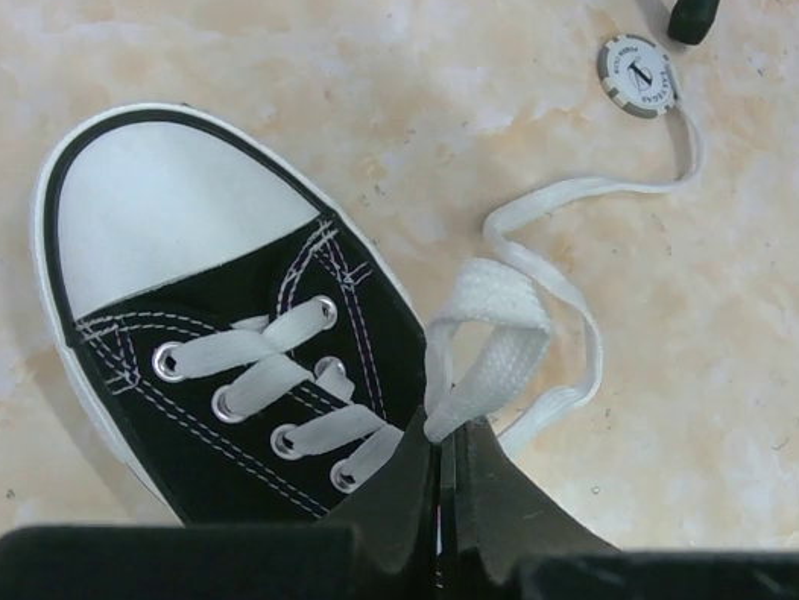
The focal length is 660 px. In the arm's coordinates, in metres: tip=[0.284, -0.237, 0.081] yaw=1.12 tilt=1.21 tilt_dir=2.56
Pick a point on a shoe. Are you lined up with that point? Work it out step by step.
Shoe: at (237, 330)
Spot straight below the gripper: (451, 419)
Gap right in the picture ≈ -0.048 m
Gap up in the picture ≈ 0.022 m
Picture right, in the arm's axes = (cos(yaw), sin(yaw)) = (cos(1.12), sin(1.12)) = (0.436, 0.900)
Picture up, in the arm's axes = (-sin(yaw), cos(yaw)) = (-0.900, 0.436)
Move = gap right · picture right + gap up · picture up = -0.048 · (0.436, 0.900) + 0.022 · (-0.900, 0.436) = (-0.041, -0.034) m
Target = tip + move = (0.284, -0.237) + (-0.041, -0.034) = (0.243, -0.271) m
Distance to move = √((-0.041)² + (-0.034)²) = 0.053 m
Lined up (within 0.02 m)? 0.053 ≥ 0.02, so no
